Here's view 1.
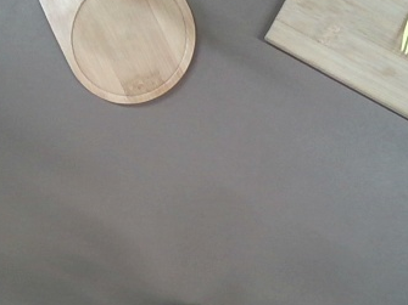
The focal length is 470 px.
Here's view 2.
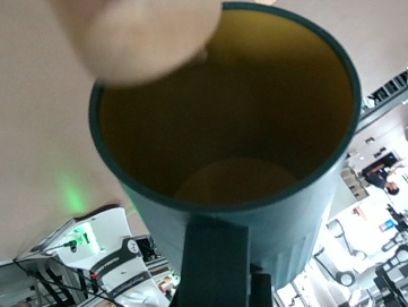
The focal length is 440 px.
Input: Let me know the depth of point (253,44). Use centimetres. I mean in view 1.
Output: ~49.0 cm
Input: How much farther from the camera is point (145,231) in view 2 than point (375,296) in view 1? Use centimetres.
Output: 84.4 cm
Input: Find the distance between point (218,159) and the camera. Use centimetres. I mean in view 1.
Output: ~50.1 cm
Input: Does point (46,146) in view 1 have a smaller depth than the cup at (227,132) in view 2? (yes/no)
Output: No
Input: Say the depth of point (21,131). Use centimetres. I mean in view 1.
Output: ~50.3 cm
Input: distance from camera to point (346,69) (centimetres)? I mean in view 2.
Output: ~13.0 cm
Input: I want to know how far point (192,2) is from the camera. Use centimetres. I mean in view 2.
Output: ~12.6 cm
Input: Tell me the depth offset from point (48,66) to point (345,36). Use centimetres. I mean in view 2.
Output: ~39.1 cm
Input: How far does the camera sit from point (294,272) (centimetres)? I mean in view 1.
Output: ~50.8 cm
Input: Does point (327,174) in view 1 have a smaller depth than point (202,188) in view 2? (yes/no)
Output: No
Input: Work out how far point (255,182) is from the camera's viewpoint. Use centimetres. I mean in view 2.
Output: ~19.9 cm
